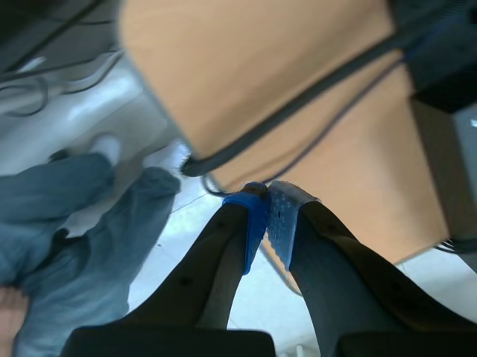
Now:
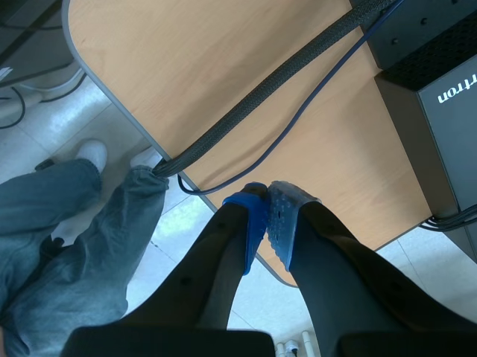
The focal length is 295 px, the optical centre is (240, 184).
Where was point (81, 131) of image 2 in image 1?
[98, 125]
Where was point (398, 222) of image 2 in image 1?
[414, 241]
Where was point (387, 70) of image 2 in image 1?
[423, 91]
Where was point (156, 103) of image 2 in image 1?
[193, 103]
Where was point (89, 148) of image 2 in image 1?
[104, 142]
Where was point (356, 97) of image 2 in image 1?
[387, 115]
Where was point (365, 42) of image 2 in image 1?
[403, 63]
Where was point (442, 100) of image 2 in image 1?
[475, 124]
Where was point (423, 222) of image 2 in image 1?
[439, 243]
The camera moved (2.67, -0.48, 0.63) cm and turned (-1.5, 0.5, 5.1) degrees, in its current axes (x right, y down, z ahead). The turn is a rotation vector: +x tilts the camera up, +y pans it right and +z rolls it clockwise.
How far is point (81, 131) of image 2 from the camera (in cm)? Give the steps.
Same point in image 1: (98, 125)
Lens distortion: small
With the camera's turn undone = (98, 125) rotated by (1.5, -0.5, -5.1) degrees = (89, 130)
Shift in x = 89 - 81 = 8 px, too small to triangulate
Depth ≈ 103.4 cm
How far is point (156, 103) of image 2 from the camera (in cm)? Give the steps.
Same point in image 1: (193, 103)
Lens distortion: small
With the camera's turn undone = (193, 103) rotated by (1.5, -0.5, -5.1) degrees = (183, 99)
Shift in x = 183 - 156 = 27 px
Pixels from centre = 183 - 240 = -57 px
Depth = (focal length · move right - pixels from centre · move ahead) / shift = (295 · 2.67 - (-57) · 0.63) / 27 = (787.65 - (-35.91)) / 27 = 823.56 / 27 = 30.5 cm
